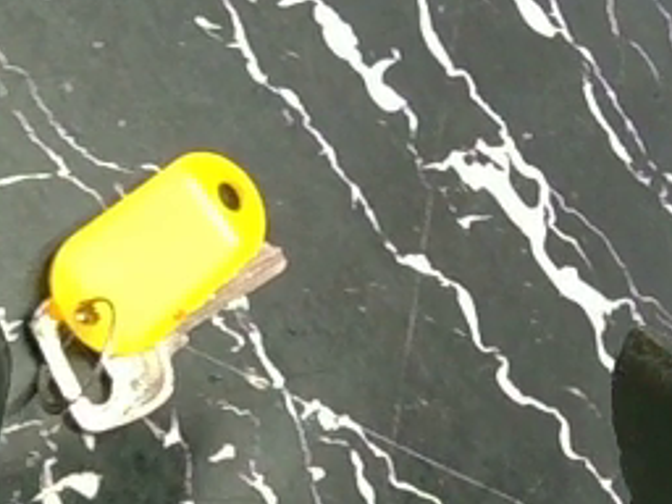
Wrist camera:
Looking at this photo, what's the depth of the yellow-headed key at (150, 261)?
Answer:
Roughly 0.167 m from the viewpoint.
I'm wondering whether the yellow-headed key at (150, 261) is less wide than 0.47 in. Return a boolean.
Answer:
false
